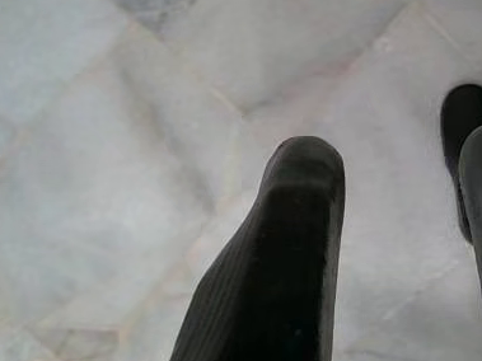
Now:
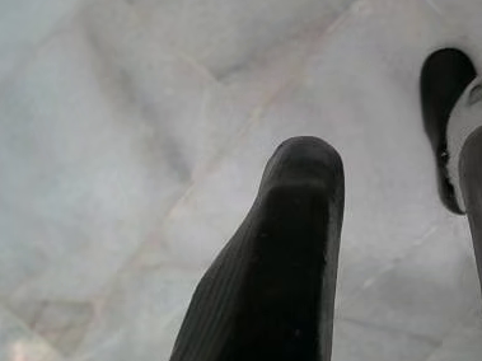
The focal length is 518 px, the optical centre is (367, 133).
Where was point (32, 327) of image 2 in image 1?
[58, 355]
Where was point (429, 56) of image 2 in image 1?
[449, 92]
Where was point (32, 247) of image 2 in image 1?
[60, 276]
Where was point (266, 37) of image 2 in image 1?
[290, 73]
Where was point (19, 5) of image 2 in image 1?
[55, 43]
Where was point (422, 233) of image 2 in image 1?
[443, 265]
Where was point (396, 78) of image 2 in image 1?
[417, 113]
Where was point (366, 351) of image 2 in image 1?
out of view
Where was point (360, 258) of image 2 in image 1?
[381, 290]
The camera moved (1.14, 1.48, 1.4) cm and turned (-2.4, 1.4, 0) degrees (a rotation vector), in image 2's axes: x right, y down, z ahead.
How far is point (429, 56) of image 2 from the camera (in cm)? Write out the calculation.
Same point in image 1: (449, 92)
Lens distortion: small
Corrected for the turn = (449, 92) rotated by (2.4, -1.4, 0) degrees = (436, 70)
Disparity in y = 70 - 56 = 14 px
Pixels from centre = 70 - 133 = -63 px
Depth = (focal length × move down - pixels from centre × move ahead) / disparity = (518 × 1.48 - (-63) × 1.4) / 14 = (766.64 - (-88.2)) / 14 = 854.84 / 14 = 61.1 cm
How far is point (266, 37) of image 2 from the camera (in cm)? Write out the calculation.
Same point in image 1: (290, 73)
Lens distortion: small
Corrected for the turn = (290, 73) rotated by (2.4, -1.4, 0) degrees = (277, 51)
Disparity in y = 51 - 37 = 14 px
Pixels from centre = 51 - 133 = -82 px
Depth = (focal length × move down - pixels from centre × move ahead) / disparity = (518 × 1.48 - (-82) × 1.4) / 14 = (766.64 - (-114.8)) / 14 = 881.44 / 14 = 63.0 cm
